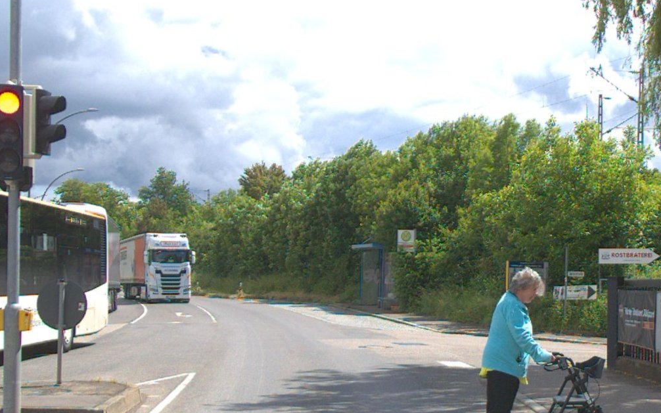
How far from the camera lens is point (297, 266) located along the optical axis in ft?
236

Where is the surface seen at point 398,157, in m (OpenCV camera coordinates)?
(3.50, -2.39, 54.56)

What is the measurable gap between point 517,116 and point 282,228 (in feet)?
121

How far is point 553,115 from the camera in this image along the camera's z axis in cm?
3538

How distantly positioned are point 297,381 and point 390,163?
36.4 m

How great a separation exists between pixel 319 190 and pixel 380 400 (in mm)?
52588

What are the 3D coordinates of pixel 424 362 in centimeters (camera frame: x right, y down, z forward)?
(169, 269, 1900)

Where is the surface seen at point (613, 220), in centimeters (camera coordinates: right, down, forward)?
(975, 45, 3611)

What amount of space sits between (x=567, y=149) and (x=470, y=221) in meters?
8.23

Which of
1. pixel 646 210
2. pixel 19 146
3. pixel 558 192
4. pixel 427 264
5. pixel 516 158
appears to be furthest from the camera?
pixel 427 264

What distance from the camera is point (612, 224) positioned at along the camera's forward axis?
3541 centimetres

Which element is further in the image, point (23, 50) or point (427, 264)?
point (427, 264)

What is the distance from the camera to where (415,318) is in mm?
40254

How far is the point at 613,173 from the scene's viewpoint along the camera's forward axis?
34963mm

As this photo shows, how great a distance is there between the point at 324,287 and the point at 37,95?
5554 cm

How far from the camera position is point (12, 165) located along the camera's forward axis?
33.4 ft

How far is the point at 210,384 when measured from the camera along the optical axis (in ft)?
49.2

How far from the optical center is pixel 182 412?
39.0ft

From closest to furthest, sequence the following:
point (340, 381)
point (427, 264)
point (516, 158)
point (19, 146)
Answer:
point (19, 146)
point (340, 381)
point (516, 158)
point (427, 264)

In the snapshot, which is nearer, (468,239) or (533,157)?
(533,157)

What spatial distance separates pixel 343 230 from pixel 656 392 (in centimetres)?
4915

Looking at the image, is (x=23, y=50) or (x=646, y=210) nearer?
(x=23, y=50)

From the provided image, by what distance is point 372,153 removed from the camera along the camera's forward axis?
63.5m
